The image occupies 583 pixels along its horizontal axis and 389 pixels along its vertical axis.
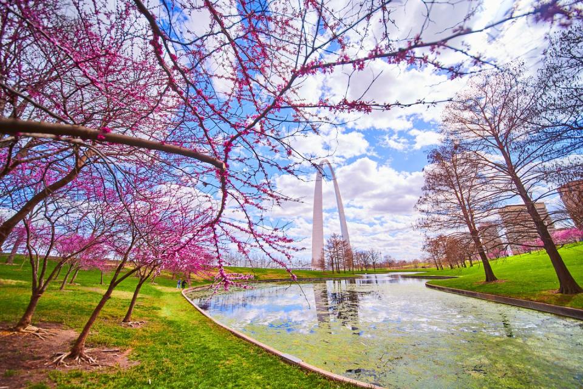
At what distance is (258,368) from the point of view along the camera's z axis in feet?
15.9

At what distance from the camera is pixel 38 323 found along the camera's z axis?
7020mm

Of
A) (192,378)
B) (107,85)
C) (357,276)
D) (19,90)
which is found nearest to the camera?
(107,85)

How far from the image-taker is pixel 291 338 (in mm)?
7133

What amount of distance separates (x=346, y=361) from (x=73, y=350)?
5.91 meters

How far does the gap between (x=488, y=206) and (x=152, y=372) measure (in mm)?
13636

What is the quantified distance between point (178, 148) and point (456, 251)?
15.5m

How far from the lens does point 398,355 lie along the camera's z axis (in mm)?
5406

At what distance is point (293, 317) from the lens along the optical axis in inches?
393

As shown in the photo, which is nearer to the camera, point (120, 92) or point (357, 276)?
point (120, 92)

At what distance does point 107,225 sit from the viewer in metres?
6.25

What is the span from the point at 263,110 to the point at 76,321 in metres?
9.79

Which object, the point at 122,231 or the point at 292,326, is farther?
the point at 292,326

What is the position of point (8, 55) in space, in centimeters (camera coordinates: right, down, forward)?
(-415, -203, 352)

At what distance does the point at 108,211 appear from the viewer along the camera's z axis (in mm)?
5719

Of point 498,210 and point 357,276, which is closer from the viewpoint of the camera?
point 498,210

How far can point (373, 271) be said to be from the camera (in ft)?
219

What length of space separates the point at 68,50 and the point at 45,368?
19.6ft

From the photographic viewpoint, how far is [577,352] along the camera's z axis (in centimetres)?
505

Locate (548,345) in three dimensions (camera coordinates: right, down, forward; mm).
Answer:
(5903, 3464, 5516)

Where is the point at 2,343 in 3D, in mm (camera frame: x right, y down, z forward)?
(-6407, 3308, 5332)

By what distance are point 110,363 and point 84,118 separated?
5.06 meters

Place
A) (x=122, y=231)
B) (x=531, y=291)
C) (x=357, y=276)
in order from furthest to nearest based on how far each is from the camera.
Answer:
(x=357, y=276) > (x=531, y=291) > (x=122, y=231)
